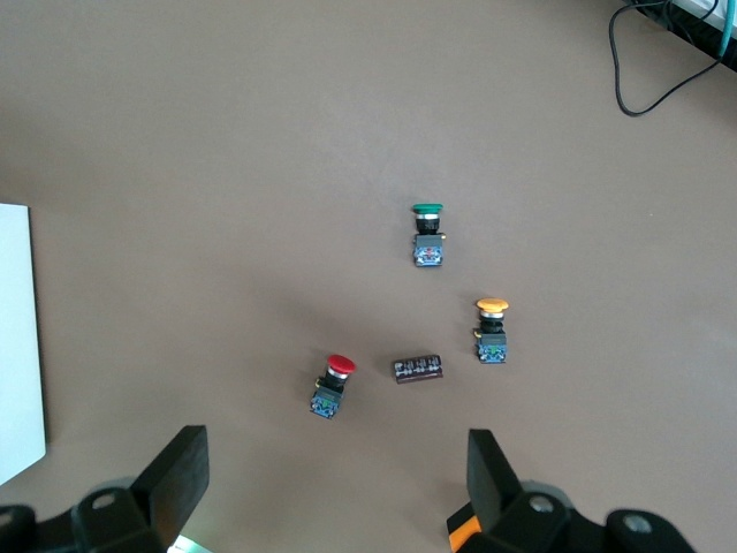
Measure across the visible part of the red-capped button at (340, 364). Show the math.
Real size ≈ 3.8 cm
Edge pixels: (328, 358), (354, 371)
Size in pixels = √((354 - 328)² + (371 - 358)²) = 29 px
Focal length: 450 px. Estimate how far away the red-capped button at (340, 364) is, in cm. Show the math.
Depth = focal length × real size / size in pixels = 450 × 3.8 / 29 = 59.0 cm
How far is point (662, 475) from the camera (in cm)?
60.9
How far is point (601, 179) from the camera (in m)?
0.568
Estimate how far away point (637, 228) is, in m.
0.573
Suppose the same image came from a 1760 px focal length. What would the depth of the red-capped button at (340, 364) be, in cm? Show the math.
Depth = focal length × real size / size in pixels = 1760 × 3.8 / 29 = 230.6 cm
